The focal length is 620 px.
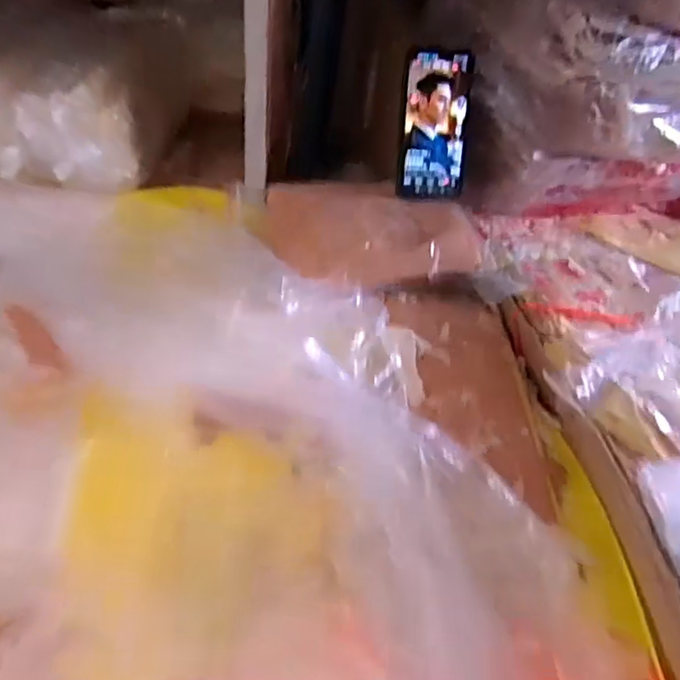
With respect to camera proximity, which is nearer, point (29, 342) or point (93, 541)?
point (93, 541)

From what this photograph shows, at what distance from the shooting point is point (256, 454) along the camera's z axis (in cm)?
48.2

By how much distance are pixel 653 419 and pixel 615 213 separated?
0.346 metres

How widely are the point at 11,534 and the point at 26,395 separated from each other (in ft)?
0.358

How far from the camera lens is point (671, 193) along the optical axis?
72.3cm

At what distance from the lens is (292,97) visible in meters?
0.838

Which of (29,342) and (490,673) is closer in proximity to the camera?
(490,673)

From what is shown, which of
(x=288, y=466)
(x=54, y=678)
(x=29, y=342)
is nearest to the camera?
(x=54, y=678)

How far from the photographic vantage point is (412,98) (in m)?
0.668

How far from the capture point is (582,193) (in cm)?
70.0

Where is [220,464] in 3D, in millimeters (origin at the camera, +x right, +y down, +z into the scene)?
(-91, 95, 473)

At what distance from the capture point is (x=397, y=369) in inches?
21.28

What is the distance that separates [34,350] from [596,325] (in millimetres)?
508

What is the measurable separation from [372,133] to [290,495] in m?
0.573

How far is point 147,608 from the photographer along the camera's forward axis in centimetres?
40.0

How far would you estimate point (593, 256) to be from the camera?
0.667 meters

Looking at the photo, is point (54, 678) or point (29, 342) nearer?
point (54, 678)

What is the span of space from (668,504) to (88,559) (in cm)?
37.9

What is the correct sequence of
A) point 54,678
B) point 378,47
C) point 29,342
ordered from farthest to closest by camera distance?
1. point 378,47
2. point 29,342
3. point 54,678

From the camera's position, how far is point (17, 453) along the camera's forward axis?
1.502 ft

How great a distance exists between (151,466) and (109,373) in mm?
86

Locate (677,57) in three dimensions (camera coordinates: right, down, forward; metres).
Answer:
(0.309, -0.259, 0.567)

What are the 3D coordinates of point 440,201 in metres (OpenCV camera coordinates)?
(0.114, -0.158, 0.702)
